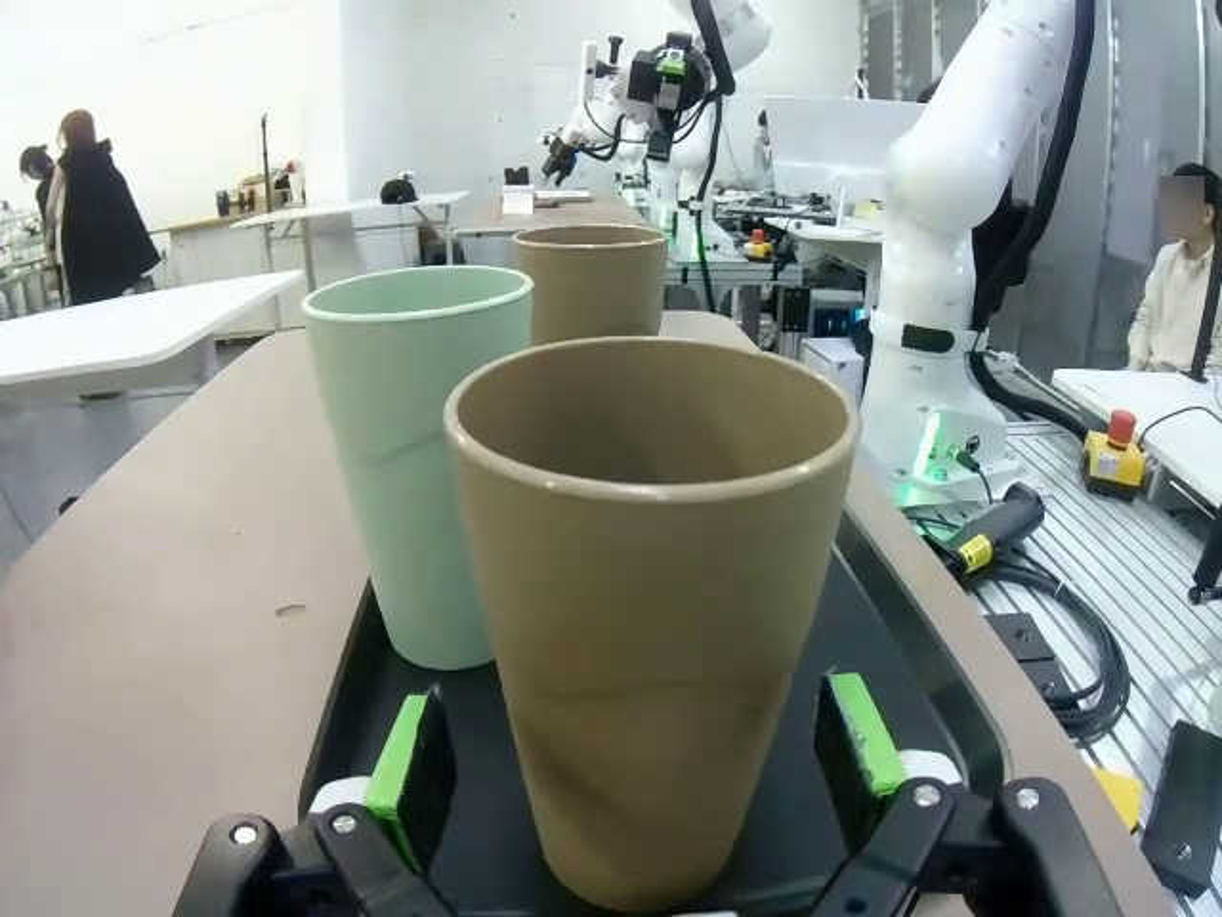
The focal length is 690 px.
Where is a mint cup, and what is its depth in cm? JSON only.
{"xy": [419, 490], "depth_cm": 23.7}
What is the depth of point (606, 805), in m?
0.153
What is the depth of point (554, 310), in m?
0.345
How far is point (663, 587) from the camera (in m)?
0.115
